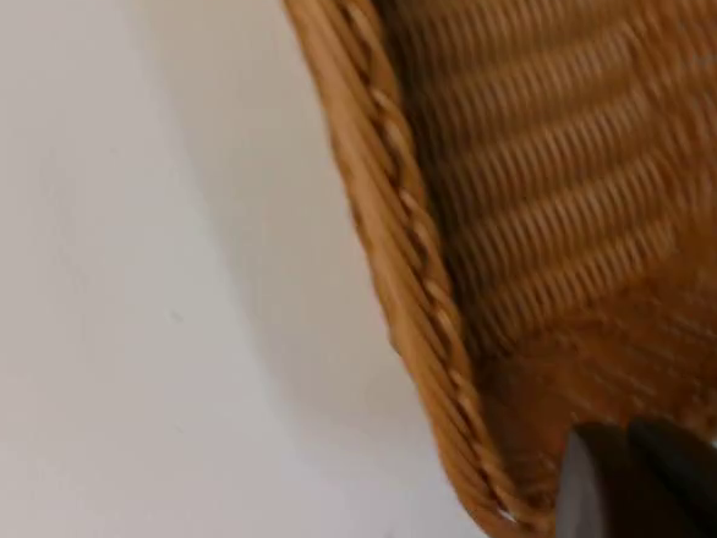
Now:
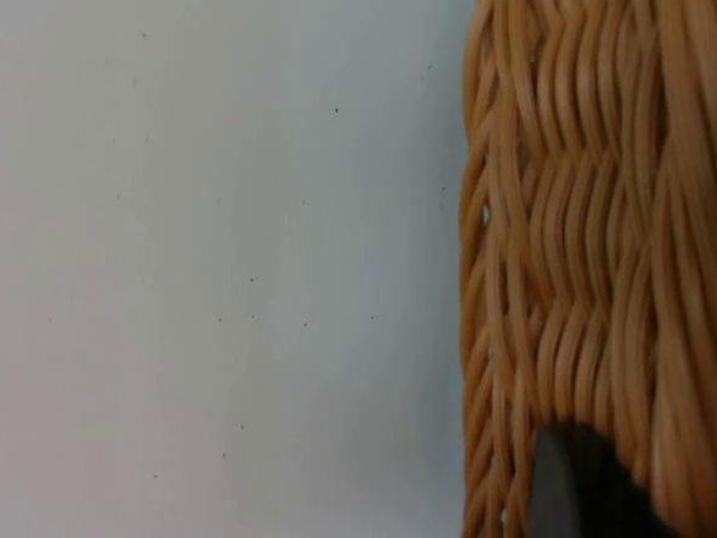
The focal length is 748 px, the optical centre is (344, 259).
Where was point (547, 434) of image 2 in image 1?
on the gripper
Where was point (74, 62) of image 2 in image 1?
out of view
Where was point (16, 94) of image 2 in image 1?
out of view
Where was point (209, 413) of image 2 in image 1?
[296, 166]
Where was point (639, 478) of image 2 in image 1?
on the gripper
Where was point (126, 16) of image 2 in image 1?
out of view
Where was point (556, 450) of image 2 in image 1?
on the gripper
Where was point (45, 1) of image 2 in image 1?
out of view
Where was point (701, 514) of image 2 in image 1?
on the gripper
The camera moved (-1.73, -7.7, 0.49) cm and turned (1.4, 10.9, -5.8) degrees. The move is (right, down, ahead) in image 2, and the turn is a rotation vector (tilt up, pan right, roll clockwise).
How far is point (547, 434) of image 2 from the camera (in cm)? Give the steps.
Match in image 1: it moves with the camera, so can't triangulate
Depth by eye: about 11.4 cm
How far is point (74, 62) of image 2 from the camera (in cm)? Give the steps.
Match in image 1: out of view, so can't triangulate
Depth by eye: about 20.3 cm
